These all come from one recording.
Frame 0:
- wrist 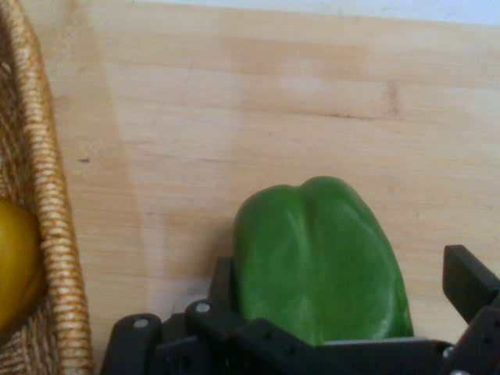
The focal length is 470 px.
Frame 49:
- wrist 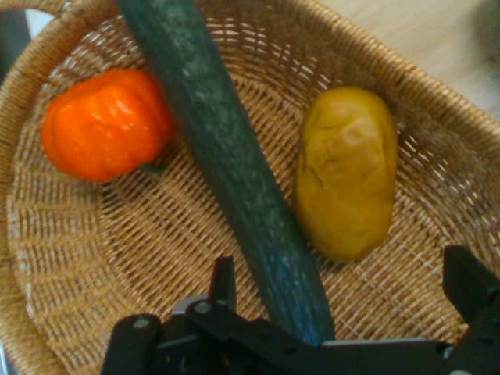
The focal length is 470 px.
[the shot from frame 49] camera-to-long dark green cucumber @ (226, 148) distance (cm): 25.2
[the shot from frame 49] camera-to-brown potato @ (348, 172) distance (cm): 23.2
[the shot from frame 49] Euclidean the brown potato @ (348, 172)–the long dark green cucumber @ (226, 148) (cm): 6.5
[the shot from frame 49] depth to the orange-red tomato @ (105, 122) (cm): 26.6
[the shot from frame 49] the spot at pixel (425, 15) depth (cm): 29.0
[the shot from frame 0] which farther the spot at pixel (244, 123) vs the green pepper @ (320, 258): spot at pixel (244, 123)
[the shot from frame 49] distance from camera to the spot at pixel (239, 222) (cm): 26.0
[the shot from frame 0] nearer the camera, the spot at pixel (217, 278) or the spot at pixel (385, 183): spot at pixel (217, 278)
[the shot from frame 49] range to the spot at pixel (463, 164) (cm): 23.7
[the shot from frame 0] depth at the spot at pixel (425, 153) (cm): 25.1
